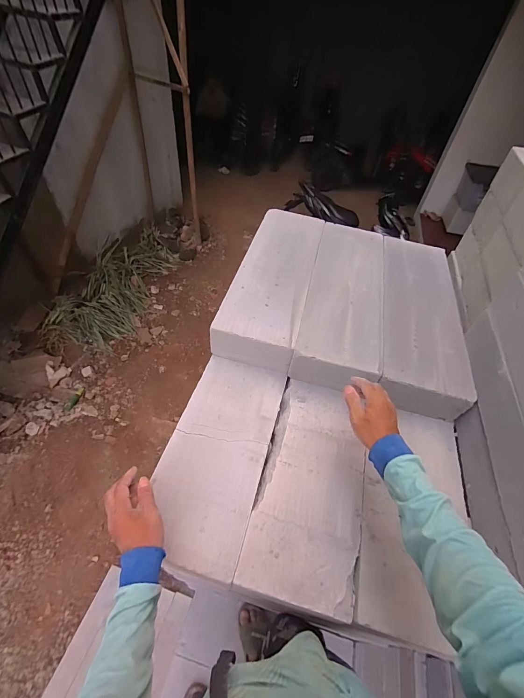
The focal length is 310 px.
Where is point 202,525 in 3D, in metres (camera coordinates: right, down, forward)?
(-0.104, 0.308, 0.550)

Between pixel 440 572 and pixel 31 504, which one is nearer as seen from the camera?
pixel 440 572

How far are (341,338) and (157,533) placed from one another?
53.1 cm

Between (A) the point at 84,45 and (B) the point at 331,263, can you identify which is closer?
(B) the point at 331,263

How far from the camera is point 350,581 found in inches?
20.82

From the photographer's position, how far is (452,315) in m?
0.826

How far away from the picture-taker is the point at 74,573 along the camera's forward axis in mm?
1907

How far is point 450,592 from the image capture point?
0.344 m

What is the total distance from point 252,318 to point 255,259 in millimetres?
222

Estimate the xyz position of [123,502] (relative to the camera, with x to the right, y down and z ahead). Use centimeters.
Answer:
(-20.9, 23.1, 47.4)

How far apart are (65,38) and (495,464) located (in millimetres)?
2872

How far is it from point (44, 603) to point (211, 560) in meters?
2.075

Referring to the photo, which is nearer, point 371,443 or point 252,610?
point 371,443

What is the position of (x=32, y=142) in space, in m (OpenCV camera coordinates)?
(-1.351, -1.216, 1.852)

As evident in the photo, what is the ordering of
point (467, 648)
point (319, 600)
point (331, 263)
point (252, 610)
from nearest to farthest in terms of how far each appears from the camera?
point (467, 648), point (319, 600), point (331, 263), point (252, 610)

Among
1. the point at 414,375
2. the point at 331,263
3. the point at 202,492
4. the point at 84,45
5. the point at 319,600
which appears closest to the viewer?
the point at 319,600

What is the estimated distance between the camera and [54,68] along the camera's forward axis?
183.3 cm

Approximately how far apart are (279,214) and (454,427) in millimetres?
814

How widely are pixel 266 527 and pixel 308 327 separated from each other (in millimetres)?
426

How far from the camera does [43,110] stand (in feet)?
6.131

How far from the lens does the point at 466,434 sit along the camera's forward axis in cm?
68.4

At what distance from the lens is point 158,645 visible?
64.46 inches

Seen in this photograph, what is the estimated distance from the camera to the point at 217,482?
0.598 metres
